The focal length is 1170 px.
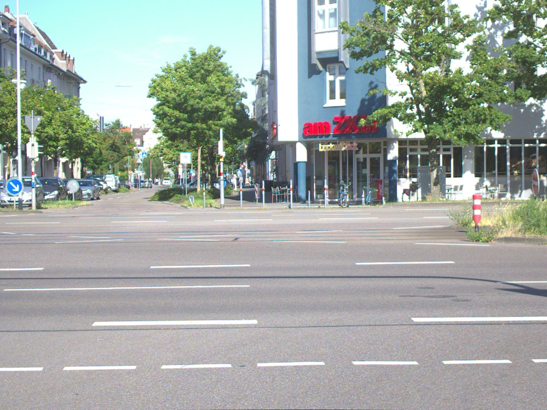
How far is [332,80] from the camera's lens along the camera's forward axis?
56.1m

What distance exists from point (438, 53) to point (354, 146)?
10.0 m

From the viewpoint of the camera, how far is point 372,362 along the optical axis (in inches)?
354

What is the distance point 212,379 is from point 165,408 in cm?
96

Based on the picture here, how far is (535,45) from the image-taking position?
170ft

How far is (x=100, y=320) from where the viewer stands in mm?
11410

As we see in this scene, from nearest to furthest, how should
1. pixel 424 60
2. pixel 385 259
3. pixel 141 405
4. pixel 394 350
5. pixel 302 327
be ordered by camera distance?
pixel 141 405, pixel 394 350, pixel 302 327, pixel 385 259, pixel 424 60

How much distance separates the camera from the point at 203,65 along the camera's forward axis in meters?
70.9

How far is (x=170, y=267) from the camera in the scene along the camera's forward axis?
1712cm

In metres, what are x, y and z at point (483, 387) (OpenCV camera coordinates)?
(1.43, 1.24, 7.97)

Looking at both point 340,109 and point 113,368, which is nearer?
point 113,368

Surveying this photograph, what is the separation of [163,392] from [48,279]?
26.2 feet

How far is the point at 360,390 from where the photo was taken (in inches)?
312

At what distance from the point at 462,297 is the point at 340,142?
142ft

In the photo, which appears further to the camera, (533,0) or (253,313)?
(533,0)

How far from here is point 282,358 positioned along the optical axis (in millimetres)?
9146

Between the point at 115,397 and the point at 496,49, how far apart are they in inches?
1942

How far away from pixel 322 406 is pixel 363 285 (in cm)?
699

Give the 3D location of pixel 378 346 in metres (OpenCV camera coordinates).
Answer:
(0.87, 1.17, 9.74)

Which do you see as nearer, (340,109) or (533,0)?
(533,0)

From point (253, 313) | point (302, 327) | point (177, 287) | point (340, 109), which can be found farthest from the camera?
point (340, 109)

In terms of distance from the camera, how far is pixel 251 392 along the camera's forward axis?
7846mm

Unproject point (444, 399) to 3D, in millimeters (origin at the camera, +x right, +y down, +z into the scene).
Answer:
(1116, 1263, 7620)
